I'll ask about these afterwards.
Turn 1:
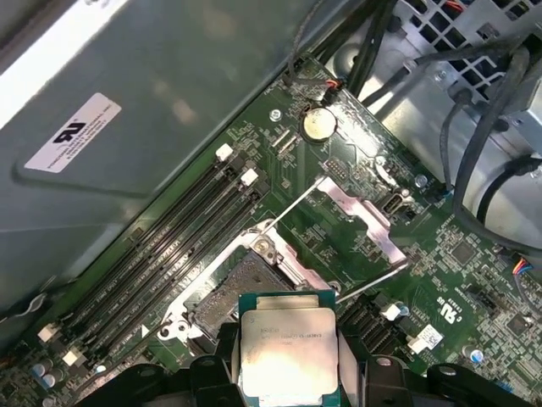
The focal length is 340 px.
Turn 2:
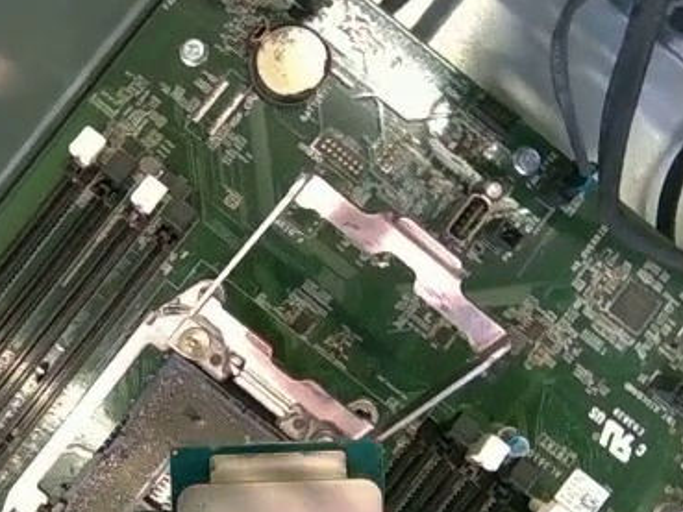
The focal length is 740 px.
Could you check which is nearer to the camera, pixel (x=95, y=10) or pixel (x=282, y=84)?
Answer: pixel (x=95, y=10)
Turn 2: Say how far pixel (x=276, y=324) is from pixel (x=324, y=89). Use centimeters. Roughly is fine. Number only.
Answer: 7
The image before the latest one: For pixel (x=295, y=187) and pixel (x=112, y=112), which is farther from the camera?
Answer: pixel (x=295, y=187)
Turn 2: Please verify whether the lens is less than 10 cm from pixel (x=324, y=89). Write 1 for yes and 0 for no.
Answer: 0
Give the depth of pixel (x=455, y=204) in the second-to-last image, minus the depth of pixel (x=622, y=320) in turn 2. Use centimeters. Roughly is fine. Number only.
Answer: -3
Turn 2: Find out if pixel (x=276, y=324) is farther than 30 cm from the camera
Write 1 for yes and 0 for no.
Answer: 0
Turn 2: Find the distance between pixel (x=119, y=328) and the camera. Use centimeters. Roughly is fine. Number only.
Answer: 20
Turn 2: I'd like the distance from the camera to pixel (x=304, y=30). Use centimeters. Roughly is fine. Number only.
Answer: 21
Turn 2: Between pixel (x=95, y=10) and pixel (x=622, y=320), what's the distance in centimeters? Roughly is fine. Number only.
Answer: 17
